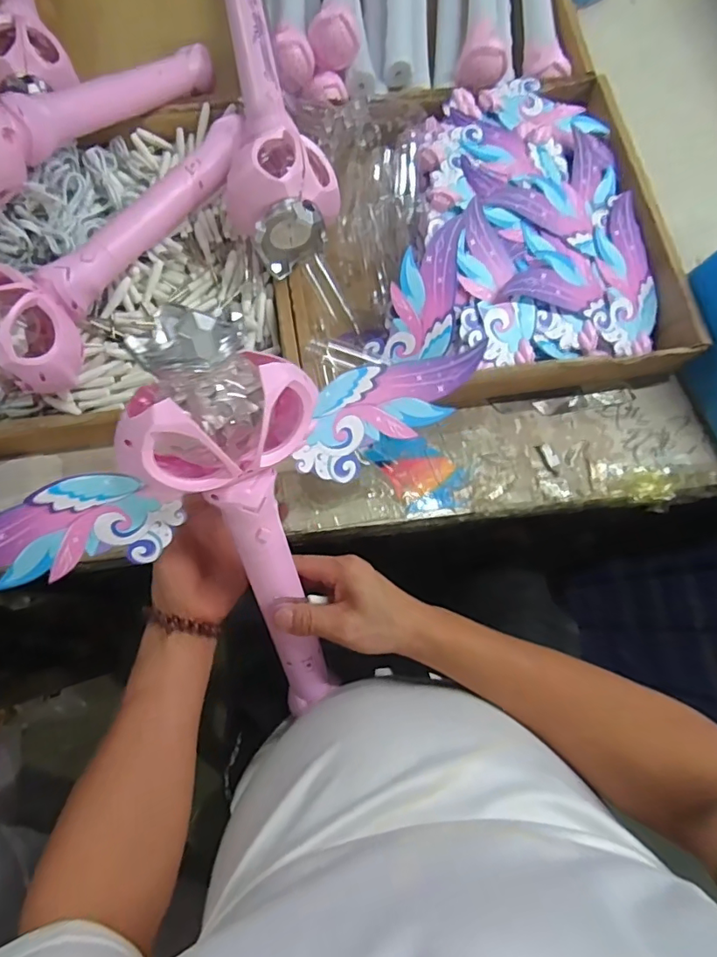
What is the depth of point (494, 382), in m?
0.489
